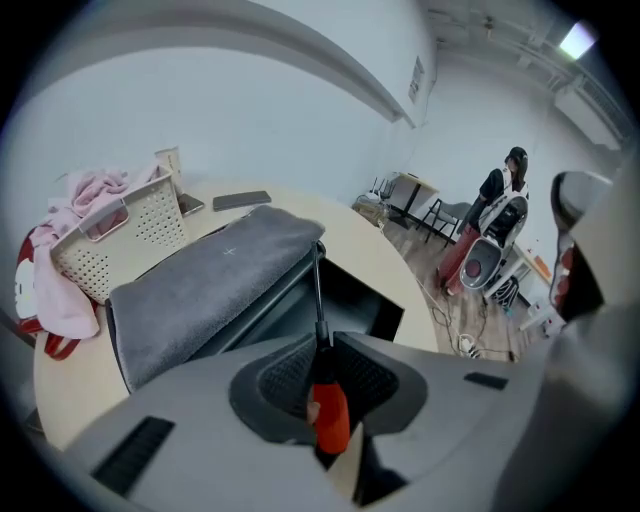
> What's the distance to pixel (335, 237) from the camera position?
About 13.4in.
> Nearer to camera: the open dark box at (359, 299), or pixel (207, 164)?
The open dark box at (359, 299).
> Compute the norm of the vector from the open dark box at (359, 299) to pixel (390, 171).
About 98.1in.
